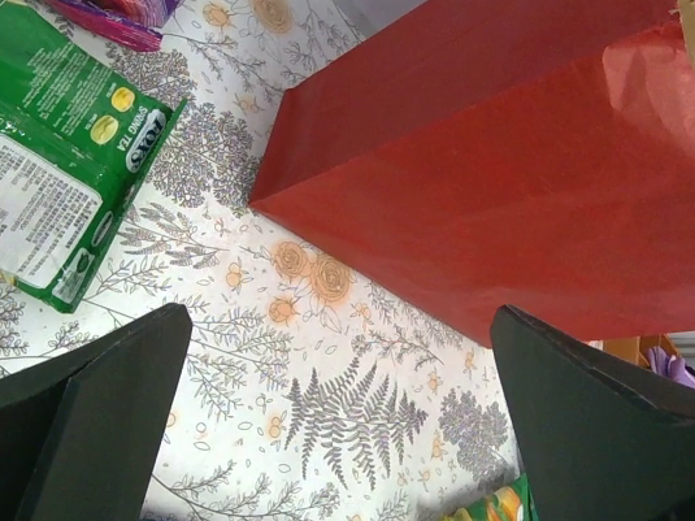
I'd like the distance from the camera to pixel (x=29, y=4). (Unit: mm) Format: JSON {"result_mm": 280}
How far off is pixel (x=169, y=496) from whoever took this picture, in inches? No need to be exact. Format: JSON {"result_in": 12}
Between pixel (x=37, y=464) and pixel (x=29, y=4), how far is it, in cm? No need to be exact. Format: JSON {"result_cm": 30}
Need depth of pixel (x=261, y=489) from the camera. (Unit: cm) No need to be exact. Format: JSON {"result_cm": 34}
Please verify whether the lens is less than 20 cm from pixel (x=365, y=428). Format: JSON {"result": false}
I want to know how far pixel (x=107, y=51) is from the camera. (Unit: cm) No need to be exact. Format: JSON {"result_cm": 31}
